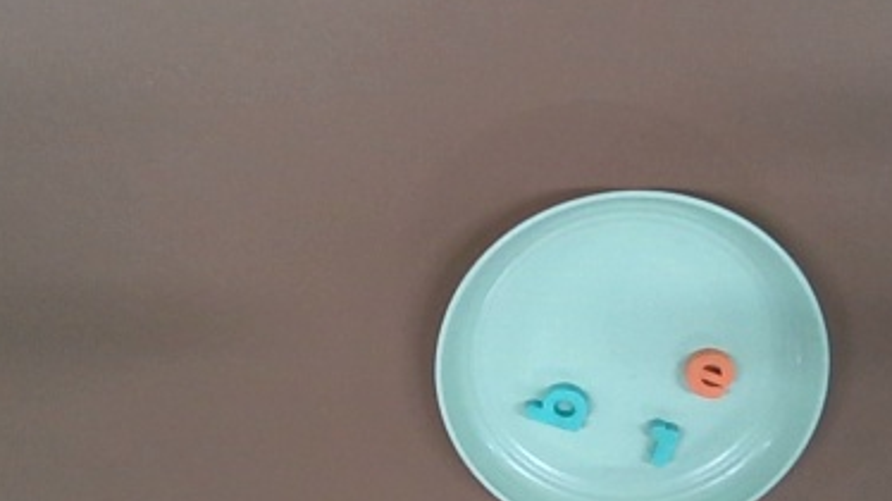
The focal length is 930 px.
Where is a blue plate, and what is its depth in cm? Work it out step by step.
Position in the image: (609, 287)
Edges: (437, 367), (828, 367)
Apparent size = 828 - 437 = 391 px
Physical size ≈ 19.6 cm
Depth = focal length × physical size / apparent size = 930 × 19.6 / 391 = 46.6 cm
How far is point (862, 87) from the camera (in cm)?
42.4
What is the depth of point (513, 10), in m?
0.418
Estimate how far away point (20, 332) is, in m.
0.501
